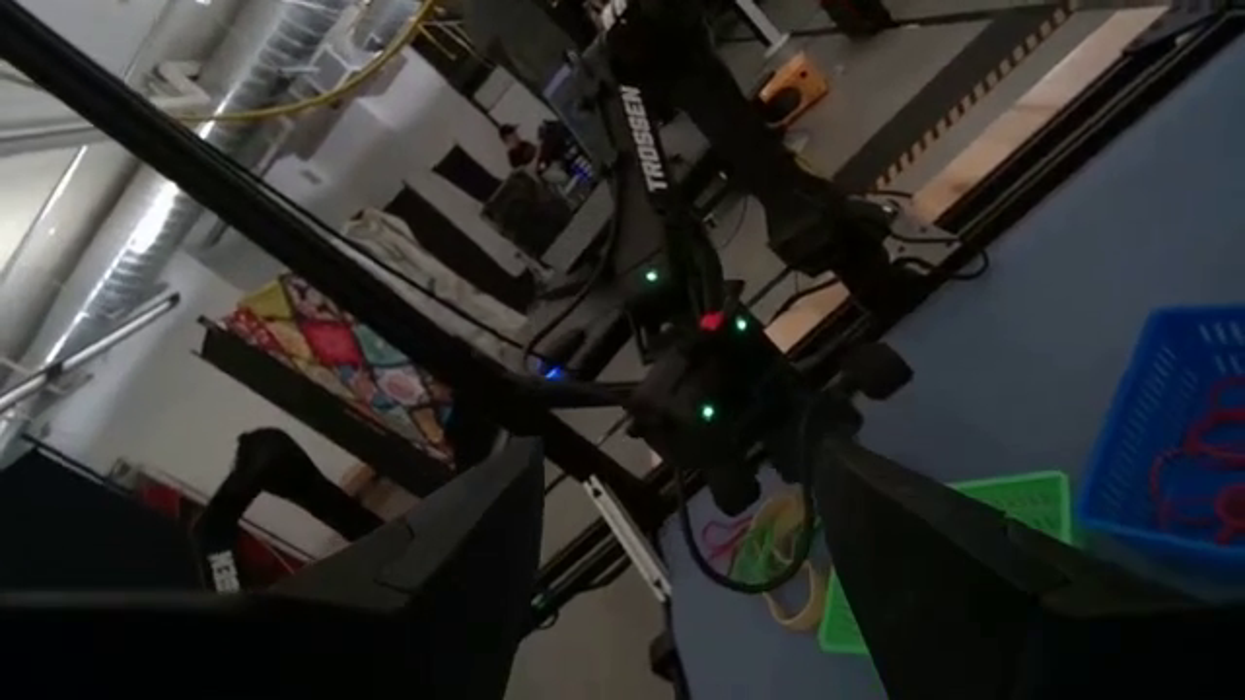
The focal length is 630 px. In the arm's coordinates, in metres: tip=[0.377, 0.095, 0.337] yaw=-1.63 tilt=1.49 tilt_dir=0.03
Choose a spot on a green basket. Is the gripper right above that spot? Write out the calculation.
Green basket: pixel (1031, 496)
Spot straight below the gripper: below the image
Offset right in the image ≈ 0.021 m
Offset up in the image ≈ 0.210 m
Image right, in the arm's axes = (cos(yaw), sin(yaw)) = (cos(-1.63), sin(-1.63)) = (-0.059, -0.998)
Image up, in the arm's axes = (-sin(yaw), cos(yaw)) = (0.998, -0.059)
Move = offset right · image right + offset up · image up = 0.021 · (-0.059, -0.998) + 0.210 · (0.998, -0.059) = (0.208, -0.033) m
Target = tip + move = (0.377, 0.095) + (0.208, -0.033) = (0.585, 0.062) m
Distance to move = √(0.208² + (-0.033)²) = 0.211 m
Lined up (within 0.02 m)? 0.211 ≥ 0.02, so no
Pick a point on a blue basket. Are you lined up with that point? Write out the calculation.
Blue basket: pixel (1191, 347)
Spot straight below the gripper: below the image
Offset right in the image ≈ 0.145 m
Offset up in the image ≈ 0.251 m
Image right, in the arm's axes = (cos(yaw), sin(yaw)) = (cos(-1.63), sin(-1.63)) = (-0.059, -0.998)
Image up, in the arm's axes = (-sin(yaw), cos(yaw)) = (0.998, -0.059)
Move = offset right · image right + offset up · image up = 0.145 · (-0.059, -0.998) + 0.251 · (0.998, -0.059) = (0.242, -0.160) m
Target = tip + move = (0.377, 0.095) + (0.242, -0.160) = (0.619, -0.065) m
Distance to move = √(0.242² + (-0.160)²) = 0.290 m
Lined up (within 0.02 m)? 0.290 ≥ 0.02, so no
